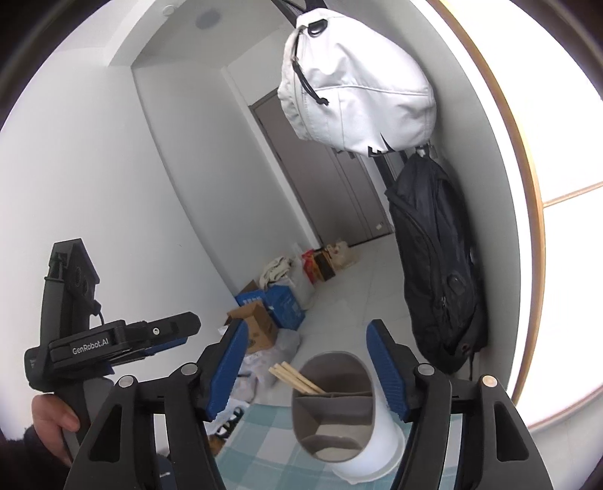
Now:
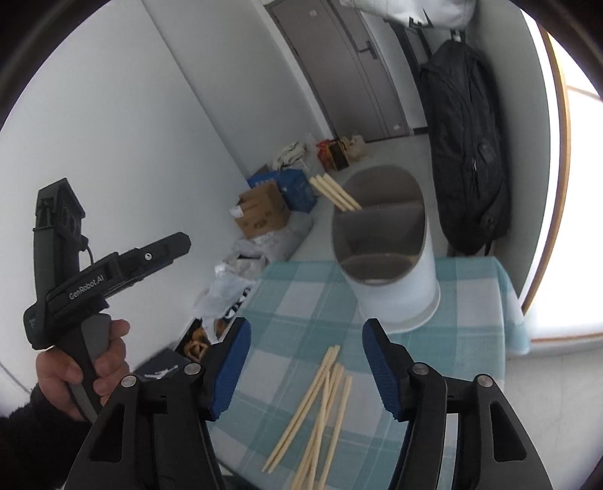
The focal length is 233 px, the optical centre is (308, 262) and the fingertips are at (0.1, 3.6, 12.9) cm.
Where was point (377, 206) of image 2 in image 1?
[330, 394]
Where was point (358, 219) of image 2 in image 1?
[316, 402]
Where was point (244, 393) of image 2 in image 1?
out of view
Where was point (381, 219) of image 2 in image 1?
[335, 403]
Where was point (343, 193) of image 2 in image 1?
[301, 377]
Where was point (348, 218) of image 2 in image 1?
[307, 400]
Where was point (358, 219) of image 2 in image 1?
[315, 402]
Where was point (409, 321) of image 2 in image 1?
[371, 474]
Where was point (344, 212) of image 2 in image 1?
[303, 395]
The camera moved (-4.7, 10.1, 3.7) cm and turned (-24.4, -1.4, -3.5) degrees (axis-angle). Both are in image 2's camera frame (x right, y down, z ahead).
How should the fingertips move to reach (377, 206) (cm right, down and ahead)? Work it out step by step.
Same point in image 1: (330, 394)
Lens distortion: too large to triangulate
Depth ≈ 23.4 cm
Right of the camera ≈ 7.3 cm
Down from the camera ≈ -5.9 cm
Offset = (right, down, depth) − fingertips = (7.3, -5.9, 23.4) − (0.1, 3.6, 12.9) = (7.2, -9.5, 10.5) cm
Between the fingers? no
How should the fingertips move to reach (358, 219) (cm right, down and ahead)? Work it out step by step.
Same point in image 1: (316, 402)
Lens distortion: too large to triangulate
Depth ≈ 25.4 cm
Right of the camera ≈ 5.7 cm
Down from the camera ≈ -4.8 cm
Offset = (right, down, depth) − fingertips = (5.7, -4.8, 25.4) − (0.1, 3.6, 12.9) = (5.6, -8.4, 12.5) cm
Between the fingers? no
